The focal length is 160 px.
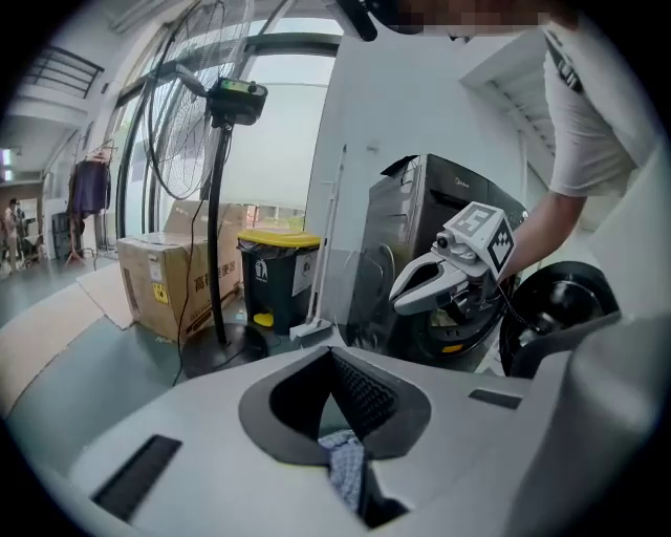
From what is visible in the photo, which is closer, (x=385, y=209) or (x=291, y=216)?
(x=385, y=209)

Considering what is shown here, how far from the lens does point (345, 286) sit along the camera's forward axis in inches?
35.75

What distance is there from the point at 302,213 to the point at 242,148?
0.82 m

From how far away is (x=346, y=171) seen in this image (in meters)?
0.94

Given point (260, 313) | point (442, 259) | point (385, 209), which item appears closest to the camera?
point (442, 259)

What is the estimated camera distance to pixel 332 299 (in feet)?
3.04

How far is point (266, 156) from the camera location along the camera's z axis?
3.696 ft

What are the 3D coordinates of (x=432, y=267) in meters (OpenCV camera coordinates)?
(0.148, -0.001, 0.214)

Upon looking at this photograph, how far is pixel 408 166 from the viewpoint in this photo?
0.38 metres

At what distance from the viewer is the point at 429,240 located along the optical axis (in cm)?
34.5

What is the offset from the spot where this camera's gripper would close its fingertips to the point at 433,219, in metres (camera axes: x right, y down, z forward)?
(0.229, -0.168, 0.220)

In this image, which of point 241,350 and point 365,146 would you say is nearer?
point 241,350

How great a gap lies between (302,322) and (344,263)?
1.406ft

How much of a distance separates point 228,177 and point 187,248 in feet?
3.15

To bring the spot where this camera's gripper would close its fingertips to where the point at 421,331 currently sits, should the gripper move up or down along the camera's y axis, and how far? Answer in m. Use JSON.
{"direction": "down", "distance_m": 0.140}

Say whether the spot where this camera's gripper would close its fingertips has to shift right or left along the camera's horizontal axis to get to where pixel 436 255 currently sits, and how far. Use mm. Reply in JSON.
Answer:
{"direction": "right", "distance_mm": 151}

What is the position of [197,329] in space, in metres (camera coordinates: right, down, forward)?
(-0.703, 0.321, 0.653)

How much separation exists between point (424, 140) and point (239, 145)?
1.51 meters

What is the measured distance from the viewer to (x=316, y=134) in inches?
43.09

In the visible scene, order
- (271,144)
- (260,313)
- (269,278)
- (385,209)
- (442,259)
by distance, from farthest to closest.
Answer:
(271,144)
(260,313)
(269,278)
(385,209)
(442,259)

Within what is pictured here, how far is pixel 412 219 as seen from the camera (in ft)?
1.19

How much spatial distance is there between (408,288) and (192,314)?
3.035 feet

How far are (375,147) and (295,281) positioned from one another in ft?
3.30

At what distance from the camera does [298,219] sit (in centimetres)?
124.9

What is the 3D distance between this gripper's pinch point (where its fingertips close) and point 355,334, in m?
0.69

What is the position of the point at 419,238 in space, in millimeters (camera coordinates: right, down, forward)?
(206, -70, 345)
